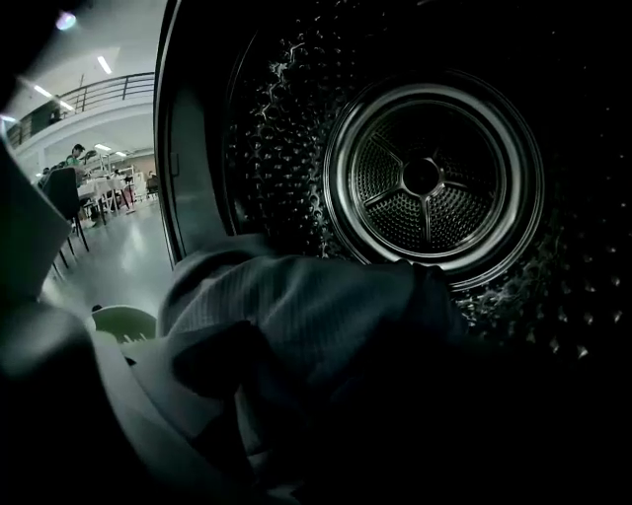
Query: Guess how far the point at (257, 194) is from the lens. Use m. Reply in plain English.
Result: Judging by eye, the point at (257, 194) is 0.335 meters from the camera.
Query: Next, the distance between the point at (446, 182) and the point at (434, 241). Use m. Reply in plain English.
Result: A string stretched from the point at (446, 182) to the point at (434, 241) would measure 0.152 meters.
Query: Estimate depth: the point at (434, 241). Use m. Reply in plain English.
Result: The camera sees the point at (434, 241) at a depth of 0.334 meters.
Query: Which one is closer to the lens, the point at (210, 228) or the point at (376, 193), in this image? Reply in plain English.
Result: The point at (210, 228) and the point at (376, 193) differ in depth, and the closer of them is the point at (210, 228).
